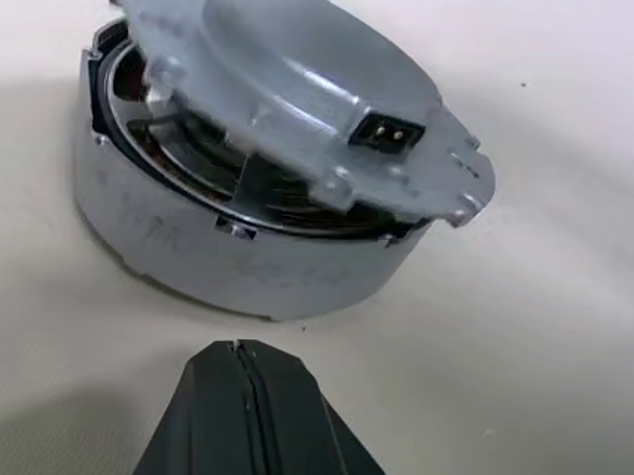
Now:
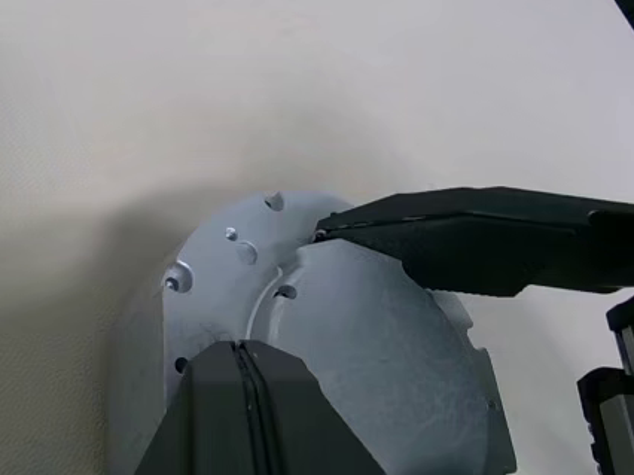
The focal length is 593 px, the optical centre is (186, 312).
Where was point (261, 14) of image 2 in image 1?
out of view
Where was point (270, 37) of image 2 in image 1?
out of view
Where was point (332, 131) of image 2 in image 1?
out of view
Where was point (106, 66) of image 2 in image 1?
out of view
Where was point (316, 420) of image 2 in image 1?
on the gripper
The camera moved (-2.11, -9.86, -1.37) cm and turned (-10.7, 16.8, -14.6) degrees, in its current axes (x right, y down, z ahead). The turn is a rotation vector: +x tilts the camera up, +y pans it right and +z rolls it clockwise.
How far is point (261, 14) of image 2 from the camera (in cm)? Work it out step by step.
In image 1: out of view, so can't triangulate
Depth ≈ 19.8 cm
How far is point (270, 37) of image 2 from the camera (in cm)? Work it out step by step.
In image 1: out of view, so can't triangulate
Depth ≈ 19.6 cm
